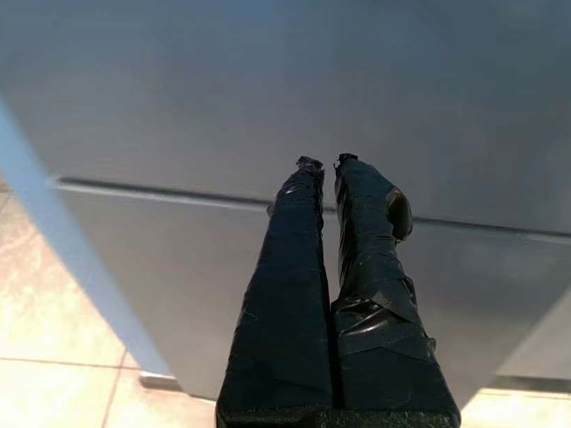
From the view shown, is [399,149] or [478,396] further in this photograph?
[478,396]

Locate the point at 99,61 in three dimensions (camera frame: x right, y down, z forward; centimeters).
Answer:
(-14.1, -11.6, 34.1)

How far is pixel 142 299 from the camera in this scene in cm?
66.6

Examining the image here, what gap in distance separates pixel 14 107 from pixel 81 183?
0.10 meters

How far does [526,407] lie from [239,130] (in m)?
1.08

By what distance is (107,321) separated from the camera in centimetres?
79.8

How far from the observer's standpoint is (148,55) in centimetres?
32.9

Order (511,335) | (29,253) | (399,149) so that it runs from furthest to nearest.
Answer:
(29,253), (511,335), (399,149)

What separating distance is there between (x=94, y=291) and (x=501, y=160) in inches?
23.51

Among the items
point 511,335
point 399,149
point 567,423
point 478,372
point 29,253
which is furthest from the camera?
point 29,253

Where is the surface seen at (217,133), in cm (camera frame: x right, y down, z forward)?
(-5.7, -6.7, 38.0)

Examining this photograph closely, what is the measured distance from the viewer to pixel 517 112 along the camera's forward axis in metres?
0.33

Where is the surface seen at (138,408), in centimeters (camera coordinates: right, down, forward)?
(-33.8, 45.0, 103.1)

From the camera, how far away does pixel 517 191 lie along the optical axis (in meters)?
0.38

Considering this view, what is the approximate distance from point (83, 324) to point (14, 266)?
31.0 centimetres

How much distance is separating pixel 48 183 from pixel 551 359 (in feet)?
3.17

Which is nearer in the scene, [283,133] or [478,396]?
[283,133]

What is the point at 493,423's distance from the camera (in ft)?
3.52

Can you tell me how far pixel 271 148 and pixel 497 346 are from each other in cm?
45.3

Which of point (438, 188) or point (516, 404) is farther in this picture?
point (516, 404)

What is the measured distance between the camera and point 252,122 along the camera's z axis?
36.6cm

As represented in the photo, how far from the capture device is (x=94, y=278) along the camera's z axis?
659 mm

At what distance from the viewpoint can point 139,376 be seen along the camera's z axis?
3.523 feet
